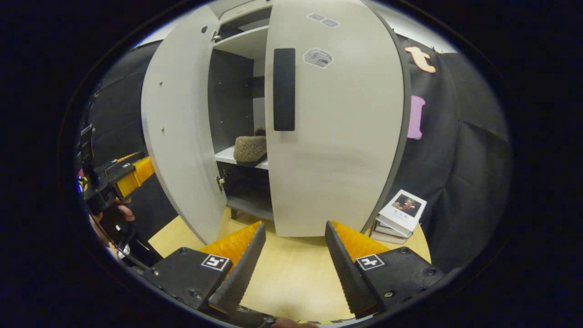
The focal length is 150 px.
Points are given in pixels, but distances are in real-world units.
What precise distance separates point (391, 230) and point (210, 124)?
0.771 meters

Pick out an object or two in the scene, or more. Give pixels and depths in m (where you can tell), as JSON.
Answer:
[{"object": "shoe cabinet", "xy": [237, 91], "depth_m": 0.468}, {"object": "white shelf", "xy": [226, 156], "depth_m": 0.425}, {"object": "wooden floor", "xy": [291, 282]}]

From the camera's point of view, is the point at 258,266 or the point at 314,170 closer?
the point at 314,170

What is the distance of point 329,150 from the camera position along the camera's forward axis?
9.59 inches

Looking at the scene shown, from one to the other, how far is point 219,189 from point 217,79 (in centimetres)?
42.4

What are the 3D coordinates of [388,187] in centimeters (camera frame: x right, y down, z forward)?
(21.6, 5.0, 27.6)

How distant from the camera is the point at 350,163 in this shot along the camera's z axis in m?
0.254

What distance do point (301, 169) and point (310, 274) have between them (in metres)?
0.379

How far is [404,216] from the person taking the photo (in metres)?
0.421

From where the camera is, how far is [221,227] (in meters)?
0.504

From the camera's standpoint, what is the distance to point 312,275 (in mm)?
328

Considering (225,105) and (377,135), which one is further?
(225,105)

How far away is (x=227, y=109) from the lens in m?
0.445

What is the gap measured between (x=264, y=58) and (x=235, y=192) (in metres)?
0.685

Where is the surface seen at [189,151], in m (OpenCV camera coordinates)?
(-0.237, -0.042, 0.274)

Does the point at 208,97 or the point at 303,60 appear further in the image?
the point at 208,97

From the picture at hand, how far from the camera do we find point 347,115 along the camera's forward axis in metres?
0.210

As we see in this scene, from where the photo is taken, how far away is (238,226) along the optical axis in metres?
0.519
